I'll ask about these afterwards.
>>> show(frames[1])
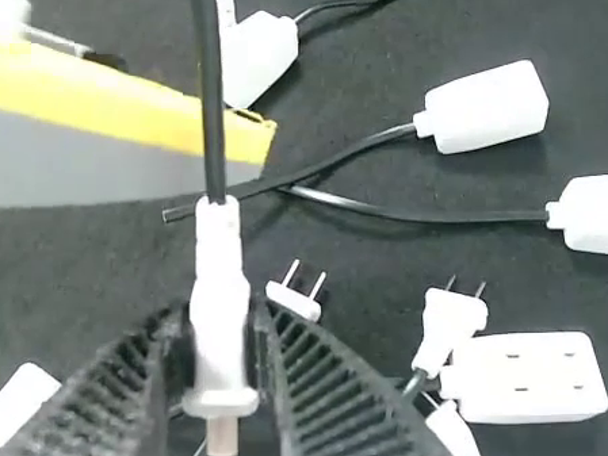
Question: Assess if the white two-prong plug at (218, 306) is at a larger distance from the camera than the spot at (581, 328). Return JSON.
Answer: {"estimate": false}

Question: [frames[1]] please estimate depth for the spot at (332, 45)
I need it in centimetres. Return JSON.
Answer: {"estimate_cm": 33.5}

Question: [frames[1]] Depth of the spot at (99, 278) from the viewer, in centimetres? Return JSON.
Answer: {"estimate_cm": 26.5}

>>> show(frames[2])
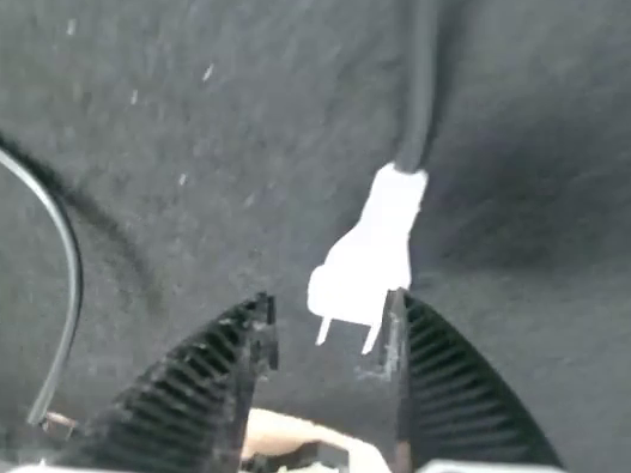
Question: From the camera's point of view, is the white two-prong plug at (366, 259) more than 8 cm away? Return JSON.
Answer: {"estimate": true}

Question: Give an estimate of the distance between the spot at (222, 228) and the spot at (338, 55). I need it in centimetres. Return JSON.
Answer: {"estimate_cm": 5.1}

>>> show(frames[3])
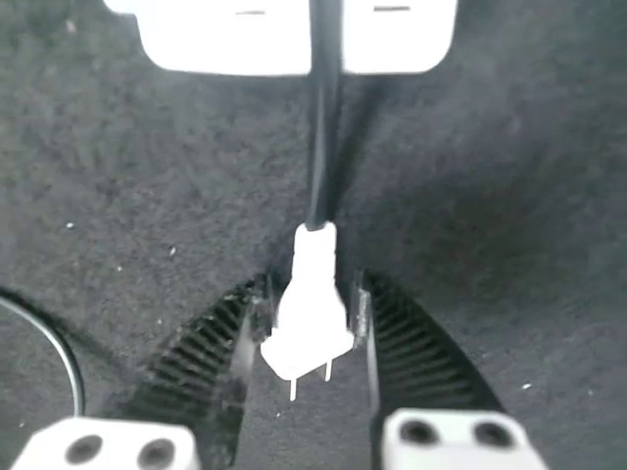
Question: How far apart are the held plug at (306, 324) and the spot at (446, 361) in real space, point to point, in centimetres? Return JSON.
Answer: {"estimate_cm": 3.8}

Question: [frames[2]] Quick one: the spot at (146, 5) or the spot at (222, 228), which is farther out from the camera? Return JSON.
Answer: {"estimate": "spot at (222, 228)"}

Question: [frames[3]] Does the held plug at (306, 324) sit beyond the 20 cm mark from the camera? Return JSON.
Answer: {"estimate": false}

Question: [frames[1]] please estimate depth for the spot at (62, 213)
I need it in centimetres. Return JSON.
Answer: {"estimate_cm": 28.3}

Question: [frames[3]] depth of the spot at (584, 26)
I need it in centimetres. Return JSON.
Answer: {"estimate_cm": 8.2}

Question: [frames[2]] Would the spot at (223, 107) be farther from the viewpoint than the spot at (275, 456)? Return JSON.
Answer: {"estimate": false}

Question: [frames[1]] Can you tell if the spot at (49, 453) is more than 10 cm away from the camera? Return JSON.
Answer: {"estimate": false}

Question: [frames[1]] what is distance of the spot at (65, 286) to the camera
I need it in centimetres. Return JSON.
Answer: {"estimate_cm": 26.4}

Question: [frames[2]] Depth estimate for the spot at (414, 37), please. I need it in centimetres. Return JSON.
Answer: {"estimate_cm": 9.9}

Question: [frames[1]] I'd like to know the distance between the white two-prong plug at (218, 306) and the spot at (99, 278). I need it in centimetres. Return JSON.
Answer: {"estimate_cm": 16.2}

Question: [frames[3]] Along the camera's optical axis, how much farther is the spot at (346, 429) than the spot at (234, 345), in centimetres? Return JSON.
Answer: {"estimate_cm": 5.5}

